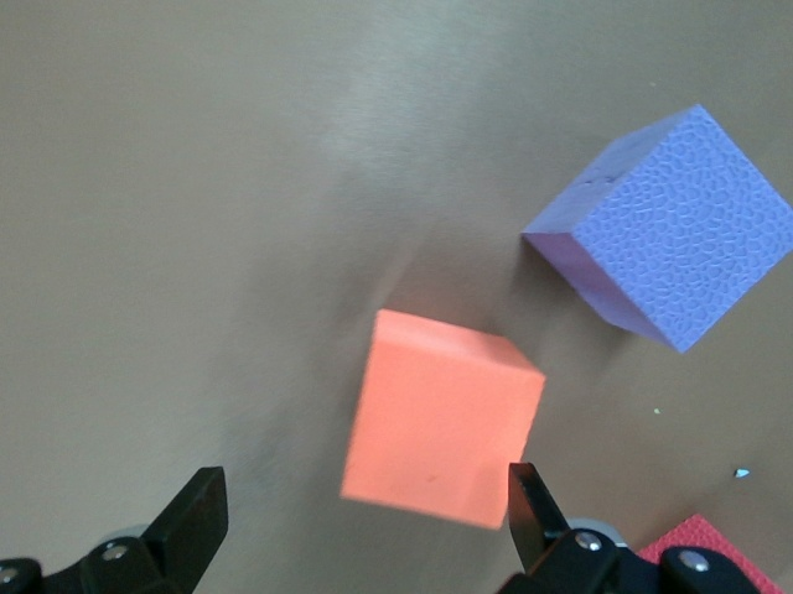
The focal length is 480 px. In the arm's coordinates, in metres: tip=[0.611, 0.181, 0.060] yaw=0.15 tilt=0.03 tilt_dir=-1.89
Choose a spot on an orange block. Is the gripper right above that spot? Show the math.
Orange block: at (442, 421)
Spot straight below the gripper: (369, 459)
Error right in the picture ≈ 0.026 m
Error up in the picture ≈ 0.015 m
Picture right, in the arm's axes = (cos(yaw), sin(yaw)) = (cos(0.15), sin(0.15)) = (0.989, 0.149)
Picture up, in the arm's axes = (-sin(yaw), cos(yaw)) = (-0.149, 0.989)
Move = error right × picture right + error up × picture up = 0.026 × (0.989, 0.149) + 0.015 × (-0.149, 0.989) = (0.023, 0.019) m
Target = tip + move = (0.611, 0.181) + (0.023, 0.019) = (0.634, 0.200) m
Distance to move = √(0.023² + 0.019²) = 0.030 m
Lined up (within 0.02 m)? 0.030 ≥ 0.02, so no
